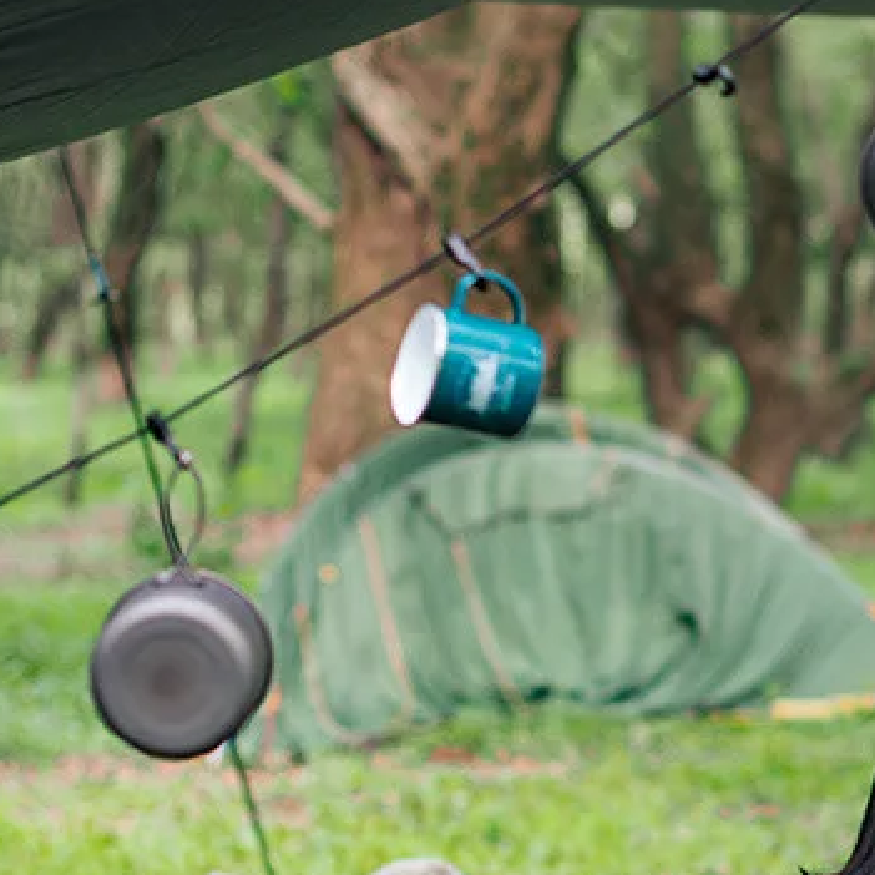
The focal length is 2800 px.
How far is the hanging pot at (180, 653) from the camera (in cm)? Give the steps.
Edge pixels: (180, 569), (180, 761)
Real size ≈ 30.8 cm
Apparent size = 761 - 569 = 192 px
Depth = focal length * real size / apparent size = 2800 * 30.8 / 192 = 449.2 cm
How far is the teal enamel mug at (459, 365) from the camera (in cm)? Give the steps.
Edge pixels: (479, 271), (479, 435)
Real size ≈ 23.9 cm
Apparent size = 435 - 271 = 164 px
Depth = focal length * real size / apparent size = 2800 * 23.9 / 164 = 408.0 cm
